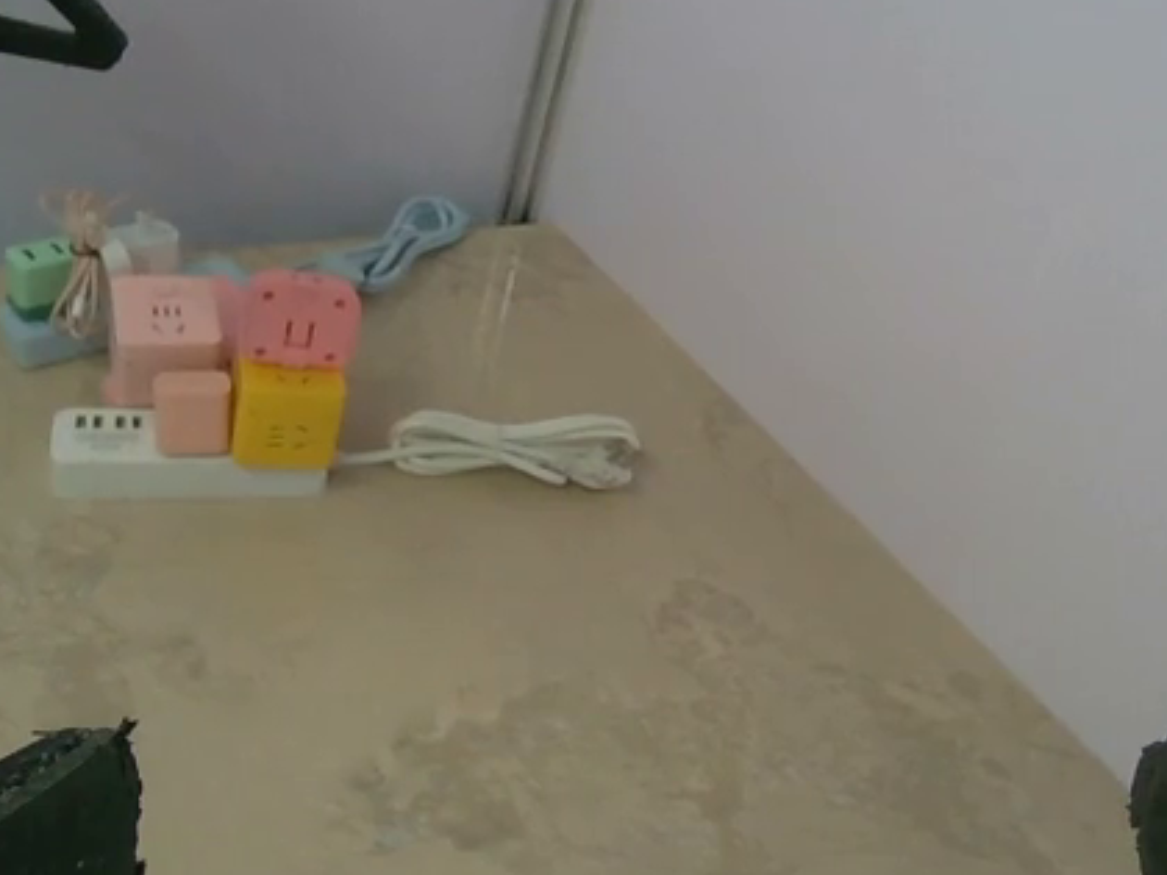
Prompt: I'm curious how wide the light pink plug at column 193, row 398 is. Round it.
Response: 4 centimetres

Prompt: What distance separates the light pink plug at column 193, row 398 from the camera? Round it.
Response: 63 centimetres

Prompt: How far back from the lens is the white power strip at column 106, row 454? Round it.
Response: 64 centimetres

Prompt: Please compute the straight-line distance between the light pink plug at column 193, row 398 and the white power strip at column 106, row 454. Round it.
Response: 6 centimetres

